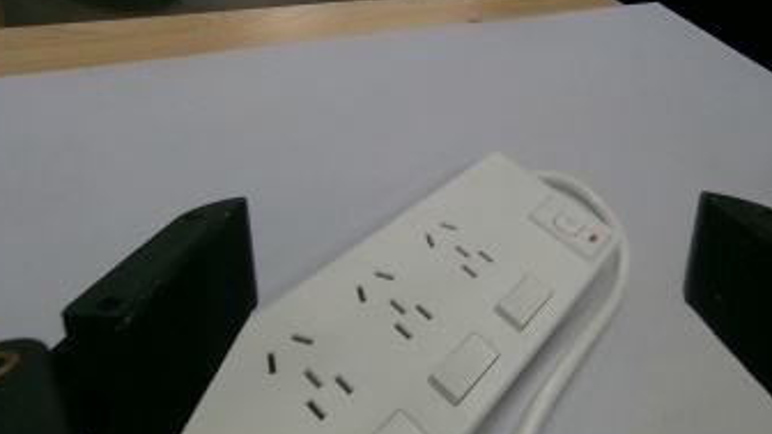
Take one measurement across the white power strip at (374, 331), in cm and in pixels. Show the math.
True span ≈ 8.5 cm
Edge pixels: (309, 279), (481, 417)
Span in the image = √((481 - 309)² + (417 - 279)²) = 221 px
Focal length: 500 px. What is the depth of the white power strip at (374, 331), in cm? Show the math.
Depth = focal length × true span / span in the image = 500 × 8.5 / 221 = 19.2 cm
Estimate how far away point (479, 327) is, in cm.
20.3
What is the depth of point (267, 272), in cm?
23.3
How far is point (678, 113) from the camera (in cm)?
41.8
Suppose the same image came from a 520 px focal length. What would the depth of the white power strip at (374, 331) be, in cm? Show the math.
Depth = focal length × true span / span in the image = 520 × 8.5 / 221 = 20.0 cm
